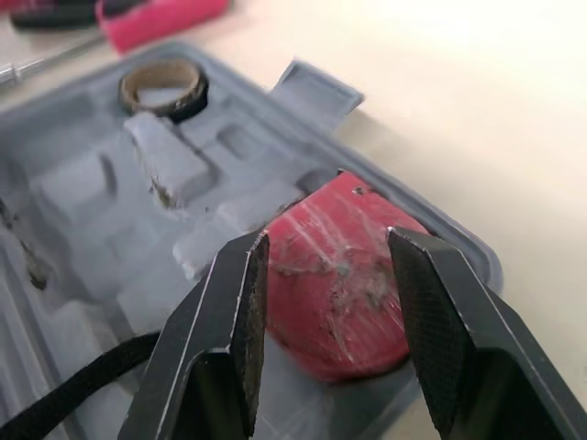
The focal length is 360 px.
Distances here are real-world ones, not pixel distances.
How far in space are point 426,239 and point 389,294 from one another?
1.09 inches

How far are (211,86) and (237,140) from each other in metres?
0.04

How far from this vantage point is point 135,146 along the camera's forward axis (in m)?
0.16

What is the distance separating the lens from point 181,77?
0.19 meters

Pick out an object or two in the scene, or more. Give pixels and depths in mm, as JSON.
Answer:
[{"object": "red tape measure", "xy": [334, 276], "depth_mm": 106}, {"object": "tape roll", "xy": [163, 85], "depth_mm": 191}]

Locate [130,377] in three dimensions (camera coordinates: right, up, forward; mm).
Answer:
(-46, -44, 100)

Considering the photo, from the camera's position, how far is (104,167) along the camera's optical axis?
0.533ft

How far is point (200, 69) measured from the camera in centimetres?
18.8

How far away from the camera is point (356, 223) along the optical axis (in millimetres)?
117

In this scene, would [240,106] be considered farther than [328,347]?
Yes

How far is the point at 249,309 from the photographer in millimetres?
66

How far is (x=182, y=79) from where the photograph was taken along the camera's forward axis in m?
0.19

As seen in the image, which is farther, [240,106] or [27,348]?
[240,106]

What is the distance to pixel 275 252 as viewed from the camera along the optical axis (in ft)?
0.37

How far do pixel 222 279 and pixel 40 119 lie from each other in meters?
0.16

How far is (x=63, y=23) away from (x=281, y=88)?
0.18 meters

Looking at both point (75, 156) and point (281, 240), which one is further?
point (75, 156)

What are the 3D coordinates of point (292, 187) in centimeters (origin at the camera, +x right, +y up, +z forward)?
(-0.1, 1.3, 13.5)
